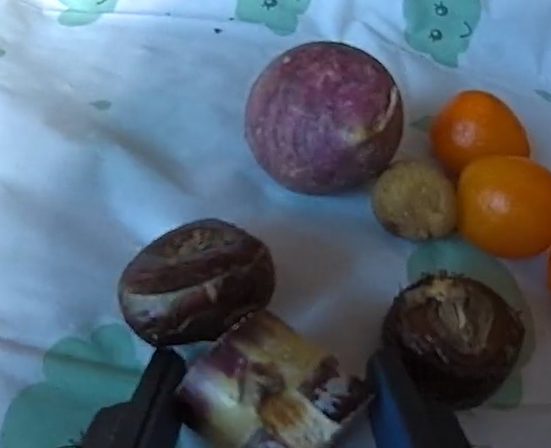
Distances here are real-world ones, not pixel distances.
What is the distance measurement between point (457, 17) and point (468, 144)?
0.12 meters

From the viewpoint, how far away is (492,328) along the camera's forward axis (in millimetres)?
122

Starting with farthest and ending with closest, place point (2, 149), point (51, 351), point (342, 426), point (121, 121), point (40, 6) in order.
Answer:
point (40, 6) → point (121, 121) → point (2, 149) → point (51, 351) → point (342, 426)

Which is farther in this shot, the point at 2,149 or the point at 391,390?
the point at 2,149

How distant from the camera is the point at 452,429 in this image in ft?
0.28

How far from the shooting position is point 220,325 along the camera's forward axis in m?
0.11

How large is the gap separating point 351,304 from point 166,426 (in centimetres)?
7.0

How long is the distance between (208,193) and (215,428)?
8.6 centimetres

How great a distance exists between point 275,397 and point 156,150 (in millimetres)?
108

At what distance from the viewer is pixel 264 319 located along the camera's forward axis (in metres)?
0.11

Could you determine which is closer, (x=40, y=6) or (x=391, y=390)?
(x=391, y=390)

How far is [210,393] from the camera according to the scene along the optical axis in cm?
9.8

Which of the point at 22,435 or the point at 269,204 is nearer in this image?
the point at 22,435

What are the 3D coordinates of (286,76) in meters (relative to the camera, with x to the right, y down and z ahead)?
(0.003, -0.043, 0.148)

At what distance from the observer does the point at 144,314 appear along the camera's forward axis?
0.11 m

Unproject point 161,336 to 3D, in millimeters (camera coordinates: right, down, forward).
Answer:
(-25, 25, 111)

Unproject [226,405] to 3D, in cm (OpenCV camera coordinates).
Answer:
(-1.0, 3.5, 9.6)

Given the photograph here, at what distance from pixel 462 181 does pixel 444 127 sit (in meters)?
0.03

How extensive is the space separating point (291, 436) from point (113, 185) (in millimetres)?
102

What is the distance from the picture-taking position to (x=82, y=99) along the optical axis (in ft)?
0.62

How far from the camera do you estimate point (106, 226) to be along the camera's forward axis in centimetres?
15.0

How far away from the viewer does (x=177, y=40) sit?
0.754 ft

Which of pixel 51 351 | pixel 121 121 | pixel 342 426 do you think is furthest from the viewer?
pixel 121 121
